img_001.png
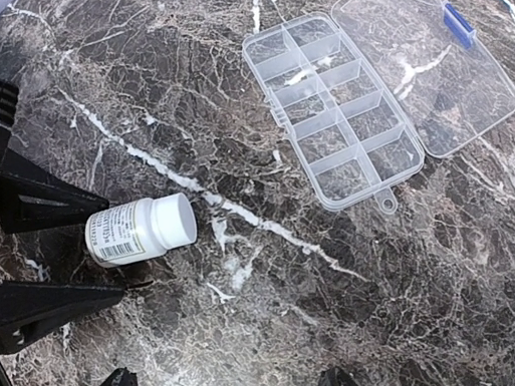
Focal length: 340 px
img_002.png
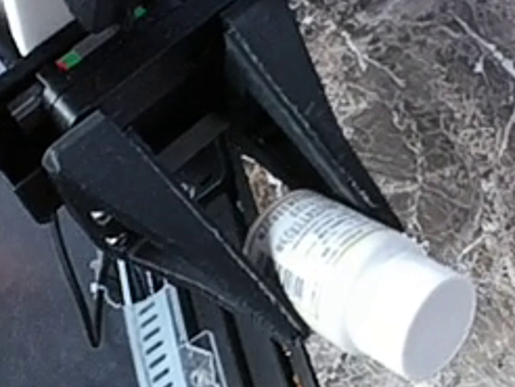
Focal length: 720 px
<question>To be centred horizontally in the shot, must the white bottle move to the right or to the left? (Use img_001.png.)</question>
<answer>Right</answer>
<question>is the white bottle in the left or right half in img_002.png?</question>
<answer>Right</answer>
